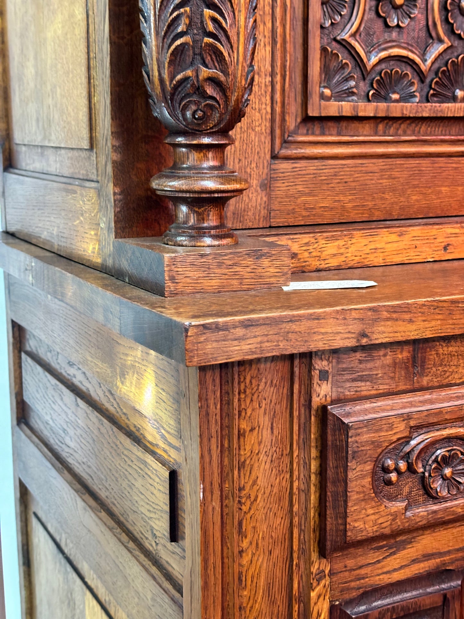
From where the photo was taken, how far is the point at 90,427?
2.71 ft

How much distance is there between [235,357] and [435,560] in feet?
1.08

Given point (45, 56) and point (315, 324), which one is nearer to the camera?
point (315, 324)

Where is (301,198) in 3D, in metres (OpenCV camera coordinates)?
(0.08, -0.13, 0.80)

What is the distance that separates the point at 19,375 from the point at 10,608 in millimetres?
442

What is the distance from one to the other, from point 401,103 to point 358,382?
38 centimetres

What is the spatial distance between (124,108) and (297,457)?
37 centimetres

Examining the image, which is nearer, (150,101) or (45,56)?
(150,101)

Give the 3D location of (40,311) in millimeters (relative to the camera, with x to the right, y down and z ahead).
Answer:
(-257, 3, 952)

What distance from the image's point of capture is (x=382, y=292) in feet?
2.08

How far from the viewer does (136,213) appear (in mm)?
709

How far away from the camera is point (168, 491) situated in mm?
626

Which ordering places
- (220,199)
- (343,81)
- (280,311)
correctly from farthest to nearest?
(343,81), (220,199), (280,311)

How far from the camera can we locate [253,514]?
0.60 metres

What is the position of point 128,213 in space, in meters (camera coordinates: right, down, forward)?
(-0.10, -0.10, 0.71)

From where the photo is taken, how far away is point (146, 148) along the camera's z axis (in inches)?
27.5

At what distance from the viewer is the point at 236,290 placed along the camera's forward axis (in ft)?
2.12

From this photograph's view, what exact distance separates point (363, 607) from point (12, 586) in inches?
29.9

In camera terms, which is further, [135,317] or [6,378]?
[6,378]

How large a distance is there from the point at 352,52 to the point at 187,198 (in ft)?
0.99

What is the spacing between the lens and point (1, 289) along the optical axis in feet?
3.77

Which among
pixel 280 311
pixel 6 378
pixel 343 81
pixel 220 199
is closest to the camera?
pixel 280 311

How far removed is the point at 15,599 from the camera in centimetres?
122
